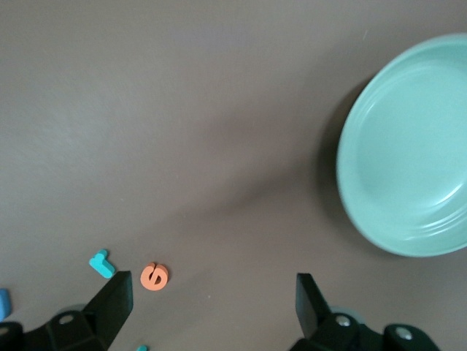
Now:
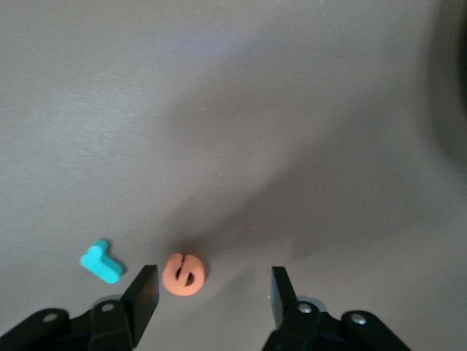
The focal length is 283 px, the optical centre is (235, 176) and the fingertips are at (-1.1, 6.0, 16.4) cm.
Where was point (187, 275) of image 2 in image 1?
[156, 276]
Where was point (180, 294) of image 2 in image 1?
[151, 289]
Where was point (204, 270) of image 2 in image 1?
[168, 275]
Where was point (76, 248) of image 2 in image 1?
[87, 253]
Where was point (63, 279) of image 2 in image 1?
[76, 273]
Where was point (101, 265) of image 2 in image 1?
[102, 266]
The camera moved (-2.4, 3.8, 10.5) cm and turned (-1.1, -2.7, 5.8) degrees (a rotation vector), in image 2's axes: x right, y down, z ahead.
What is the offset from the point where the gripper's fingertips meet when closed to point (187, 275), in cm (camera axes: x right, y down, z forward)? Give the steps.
Same point in image 1: (156, 276)
Lens distortion: small
With the camera's turn undone = (156, 276) rotated by (1.1, 2.7, -5.8) degrees = (181, 276)
Shift in x = 181 - 187 = -6 px, too small to triangulate
Depth: about 17.5 cm
Right of the camera = (x - centre x) * depth / focal length = (187 - 235) * 17.5 / 283 = -3.0 cm
Down from the camera = (y - centre y) * depth / focal length = (275 - 176) * 17.5 / 283 = 6.1 cm
Offset = (right, down, depth) - fingertips = (-3.0, 6.1, 17.5) - (-1.1, 6.0, 16.4) = (-1.9, 0.1, 1.1) cm
If I closed now, would that point be between the fingertips? maybe
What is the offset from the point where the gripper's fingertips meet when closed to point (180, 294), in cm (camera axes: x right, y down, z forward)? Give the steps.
Same point in image 1: (151, 289)
Lens distortion: small
With the camera's turn undone = (151, 289) rotated by (1.1, 2.7, -5.8) degrees = (177, 289)
Shift in y = 289 - 294 = -5 px, too small to triangulate
Depth: about 17.7 cm
Right of the camera = (x - centre x) * depth / focal length = (180 - 235) * 17.7 / 283 = -3.4 cm
Down from the camera = (y - centre y) * depth / focal length = (294 - 176) * 17.7 / 283 = 7.4 cm
Offset = (right, down, depth) - fingertips = (-3.4, 7.4, 17.7) - (-1.1, 6.0, 16.4) = (-2.3, 1.4, 1.3) cm
If I closed now, would that point be between the fingertips? maybe
